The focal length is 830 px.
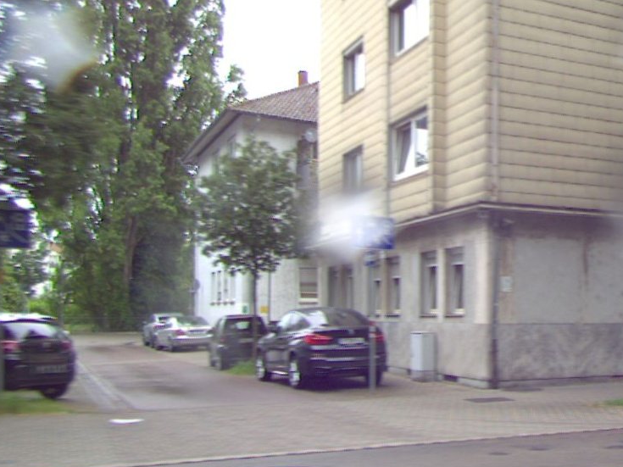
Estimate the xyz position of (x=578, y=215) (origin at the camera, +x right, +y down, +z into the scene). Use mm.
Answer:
(5524, -403, 16808)

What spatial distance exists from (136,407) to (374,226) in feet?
16.7

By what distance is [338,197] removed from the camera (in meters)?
24.7

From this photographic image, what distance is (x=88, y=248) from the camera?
2368 inches

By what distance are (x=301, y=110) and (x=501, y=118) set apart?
2327 centimetres

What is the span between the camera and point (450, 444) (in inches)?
378

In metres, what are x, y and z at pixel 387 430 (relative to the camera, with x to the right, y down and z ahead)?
(0.98, 2.45, 10.77)

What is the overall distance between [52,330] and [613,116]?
11401mm

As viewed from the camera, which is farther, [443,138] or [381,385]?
[443,138]

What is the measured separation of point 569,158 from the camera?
1684cm

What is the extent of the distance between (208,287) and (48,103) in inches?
1171

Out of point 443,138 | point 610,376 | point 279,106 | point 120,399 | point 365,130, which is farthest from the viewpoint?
point 279,106

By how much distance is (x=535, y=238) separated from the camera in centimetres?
1642

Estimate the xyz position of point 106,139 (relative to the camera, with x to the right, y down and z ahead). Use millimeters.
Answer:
(-3322, -1489, 15505)

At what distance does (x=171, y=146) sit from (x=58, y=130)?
45802 millimetres

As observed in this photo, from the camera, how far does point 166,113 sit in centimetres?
5669

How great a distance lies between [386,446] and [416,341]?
27.8 ft

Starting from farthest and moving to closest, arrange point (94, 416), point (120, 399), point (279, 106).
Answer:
point (279, 106) → point (120, 399) → point (94, 416)

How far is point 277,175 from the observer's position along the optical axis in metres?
23.4

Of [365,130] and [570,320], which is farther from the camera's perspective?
[365,130]

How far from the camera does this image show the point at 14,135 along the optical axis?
13630mm

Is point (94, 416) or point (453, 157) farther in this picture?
point (453, 157)

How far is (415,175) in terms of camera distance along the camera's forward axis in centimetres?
1868
